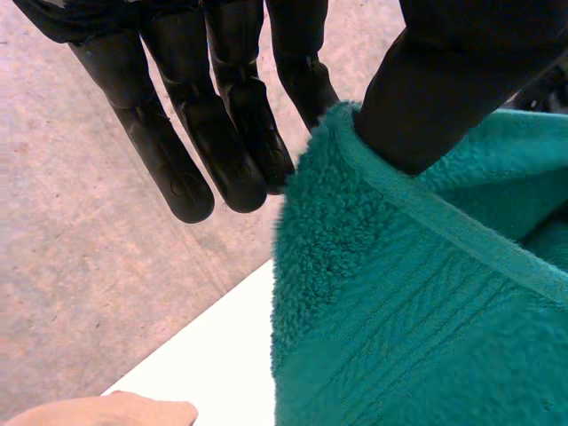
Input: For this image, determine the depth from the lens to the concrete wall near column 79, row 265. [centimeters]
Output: 57.8 centimeters
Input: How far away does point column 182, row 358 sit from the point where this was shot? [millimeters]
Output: 550 millimeters
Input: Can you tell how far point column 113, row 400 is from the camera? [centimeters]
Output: 40.6 centimeters
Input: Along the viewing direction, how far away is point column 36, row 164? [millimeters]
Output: 550 millimeters
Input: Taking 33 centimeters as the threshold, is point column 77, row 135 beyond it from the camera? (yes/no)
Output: Yes
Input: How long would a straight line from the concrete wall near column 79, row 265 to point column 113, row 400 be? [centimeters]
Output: 26.0 centimeters
